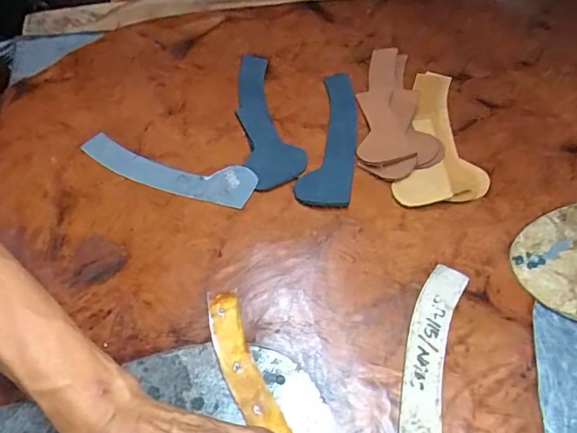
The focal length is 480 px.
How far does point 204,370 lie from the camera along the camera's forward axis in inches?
15.42

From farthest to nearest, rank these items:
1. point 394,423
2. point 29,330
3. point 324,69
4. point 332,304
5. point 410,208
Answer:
point 324,69 → point 410,208 → point 332,304 → point 394,423 → point 29,330

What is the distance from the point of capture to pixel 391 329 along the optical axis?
0.412 m

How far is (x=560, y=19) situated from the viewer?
0.671 meters

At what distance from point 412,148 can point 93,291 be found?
355 millimetres

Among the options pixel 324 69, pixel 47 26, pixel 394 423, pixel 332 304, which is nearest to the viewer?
pixel 394 423

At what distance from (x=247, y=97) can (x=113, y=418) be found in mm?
393

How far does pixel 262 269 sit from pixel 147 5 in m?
0.483

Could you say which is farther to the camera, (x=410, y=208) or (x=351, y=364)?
(x=410, y=208)

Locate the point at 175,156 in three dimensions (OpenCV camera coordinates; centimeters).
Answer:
(-12.8, -6.7, 53.6)

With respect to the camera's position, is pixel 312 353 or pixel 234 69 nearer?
pixel 312 353

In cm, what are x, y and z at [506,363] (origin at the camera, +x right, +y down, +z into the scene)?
(18.1, 12.2, 39.5)

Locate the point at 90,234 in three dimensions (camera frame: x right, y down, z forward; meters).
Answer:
(-0.192, 0.017, 0.463)

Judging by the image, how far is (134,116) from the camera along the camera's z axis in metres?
0.567

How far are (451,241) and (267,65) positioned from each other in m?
0.329

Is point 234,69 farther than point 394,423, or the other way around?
point 234,69

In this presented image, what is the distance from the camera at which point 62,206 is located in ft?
1.599

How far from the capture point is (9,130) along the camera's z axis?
539 mm

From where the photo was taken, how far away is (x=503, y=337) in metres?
0.408

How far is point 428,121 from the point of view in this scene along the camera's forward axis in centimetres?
54.9

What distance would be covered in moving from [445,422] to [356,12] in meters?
0.567

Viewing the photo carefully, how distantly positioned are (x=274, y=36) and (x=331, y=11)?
0.316 ft

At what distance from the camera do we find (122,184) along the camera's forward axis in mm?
508
